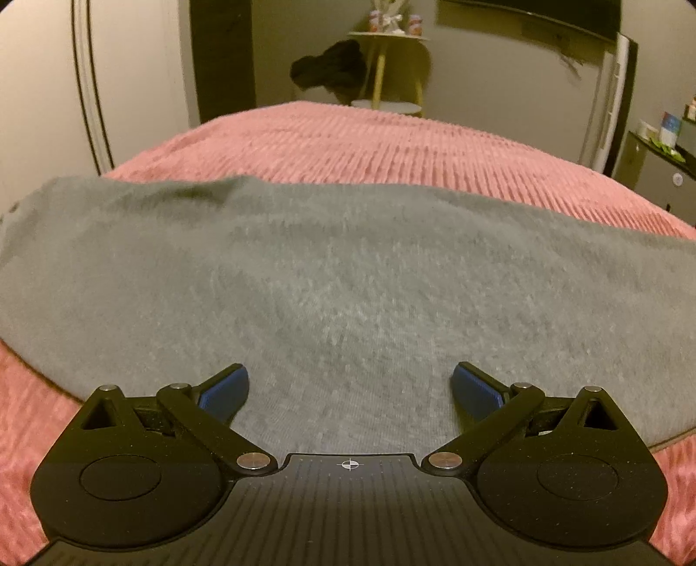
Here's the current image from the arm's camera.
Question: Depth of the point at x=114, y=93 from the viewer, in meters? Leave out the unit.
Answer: 0.818

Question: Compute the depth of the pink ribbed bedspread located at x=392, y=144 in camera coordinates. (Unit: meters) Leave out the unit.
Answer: 0.426

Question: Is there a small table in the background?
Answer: Yes, there is.

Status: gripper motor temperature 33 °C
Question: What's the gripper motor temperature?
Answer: 33 °C

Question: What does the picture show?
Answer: A two-fingered gripper is in front of a grey cloth laid over a pink ribbed cover, with a small round table and a wall-mounted screen in the background.

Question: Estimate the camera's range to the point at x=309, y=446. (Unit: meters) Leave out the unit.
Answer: 0.126

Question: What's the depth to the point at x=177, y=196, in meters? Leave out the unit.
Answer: 0.264

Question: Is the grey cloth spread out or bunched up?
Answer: The grey cloth is spread out mostly flat.

